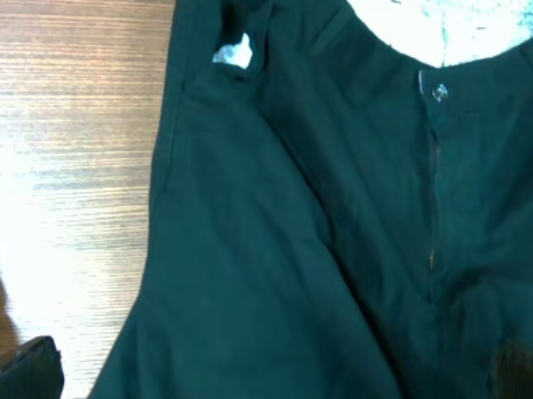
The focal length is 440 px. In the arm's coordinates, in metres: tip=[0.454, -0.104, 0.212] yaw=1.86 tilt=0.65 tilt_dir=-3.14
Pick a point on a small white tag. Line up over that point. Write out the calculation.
Small white tag: pixel (233, 52)
Where the gripper would land: (210, 300)
Gap right in the image ≈ 0.009 m
Gap up in the image ≈ 0.176 m
Image right, in the arm's axes = (cos(yaw), sin(yaw)) = (cos(1.86), sin(1.86)) = (-0.285, 0.958)
Image up, in the arm's axes = (-sin(yaw), cos(yaw)) = (-0.958, -0.285)
Move = gap right × image right + gap up × image up = 0.009 × (-0.285, 0.958) + 0.176 × (-0.958, -0.285) = (-0.171, -0.042) m
Goal = tip + move = (0.454, -0.104) + (-0.171, -0.042) = (0.283, -0.146) m
Distance to move = √((-0.171)² + (-0.042)²) = 0.176 m
Lined up to begin with (within 0.02 m)? 0.176 ≥ 0.02, so no
